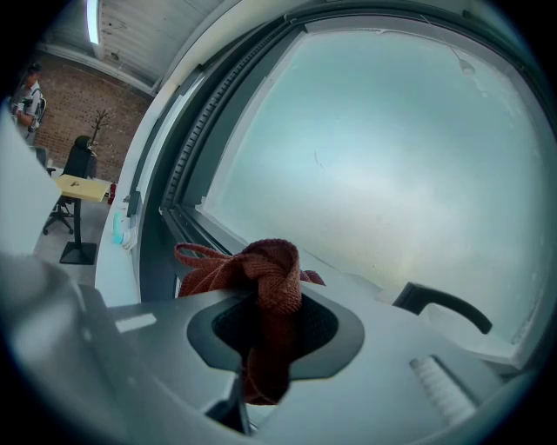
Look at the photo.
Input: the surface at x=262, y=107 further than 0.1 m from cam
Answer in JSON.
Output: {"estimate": true}
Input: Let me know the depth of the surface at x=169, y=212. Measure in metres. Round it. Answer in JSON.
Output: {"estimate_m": 0.22}
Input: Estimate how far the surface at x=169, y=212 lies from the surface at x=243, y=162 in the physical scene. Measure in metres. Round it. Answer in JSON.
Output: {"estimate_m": 0.18}
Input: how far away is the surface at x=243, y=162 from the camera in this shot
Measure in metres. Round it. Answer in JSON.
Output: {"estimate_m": 0.25}
